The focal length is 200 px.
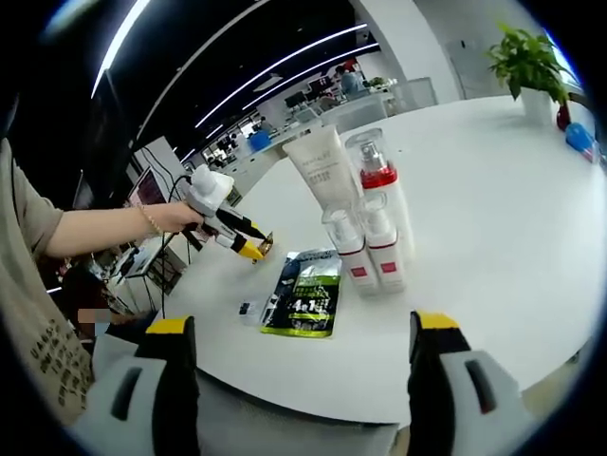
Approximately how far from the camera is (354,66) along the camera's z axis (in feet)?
12.735

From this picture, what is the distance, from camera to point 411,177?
36.8cm

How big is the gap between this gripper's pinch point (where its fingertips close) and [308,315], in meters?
0.127

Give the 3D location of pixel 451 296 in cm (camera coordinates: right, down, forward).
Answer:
(16.0, 7.4, 15.8)

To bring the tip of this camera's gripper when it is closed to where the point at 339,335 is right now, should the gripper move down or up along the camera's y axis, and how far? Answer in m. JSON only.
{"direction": "down", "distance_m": 0.067}

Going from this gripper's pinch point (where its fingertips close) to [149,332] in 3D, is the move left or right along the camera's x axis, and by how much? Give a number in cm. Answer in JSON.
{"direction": "left", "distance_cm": 8.6}

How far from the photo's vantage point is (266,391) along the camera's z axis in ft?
0.568

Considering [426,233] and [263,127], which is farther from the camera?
[263,127]

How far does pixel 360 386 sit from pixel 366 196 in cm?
18.3

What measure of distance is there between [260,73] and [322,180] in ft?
15.993

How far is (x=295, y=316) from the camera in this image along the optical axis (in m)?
0.249

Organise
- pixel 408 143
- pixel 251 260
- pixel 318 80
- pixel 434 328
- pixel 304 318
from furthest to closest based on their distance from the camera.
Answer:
1. pixel 318 80
2. pixel 408 143
3. pixel 251 260
4. pixel 304 318
5. pixel 434 328

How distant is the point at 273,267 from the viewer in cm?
36.9

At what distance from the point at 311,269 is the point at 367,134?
8.41 inches

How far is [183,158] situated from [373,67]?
567.3cm

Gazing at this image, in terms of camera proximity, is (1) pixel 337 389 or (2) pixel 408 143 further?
(2) pixel 408 143

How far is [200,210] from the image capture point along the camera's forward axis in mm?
315

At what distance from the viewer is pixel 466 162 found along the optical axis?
29.9 centimetres

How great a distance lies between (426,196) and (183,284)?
0.669m

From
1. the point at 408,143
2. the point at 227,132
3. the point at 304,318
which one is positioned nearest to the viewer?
the point at 304,318

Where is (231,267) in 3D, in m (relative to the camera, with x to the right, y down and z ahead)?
(-0.166, 0.095, 0.452)

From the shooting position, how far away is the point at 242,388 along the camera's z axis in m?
0.187

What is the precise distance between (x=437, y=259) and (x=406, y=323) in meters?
0.091

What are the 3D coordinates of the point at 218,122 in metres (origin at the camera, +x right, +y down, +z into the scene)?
(-2.315, -2.954, 4.676)

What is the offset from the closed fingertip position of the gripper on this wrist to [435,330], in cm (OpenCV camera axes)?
(5.4, -0.6, -5.7)

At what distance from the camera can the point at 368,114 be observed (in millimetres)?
1005
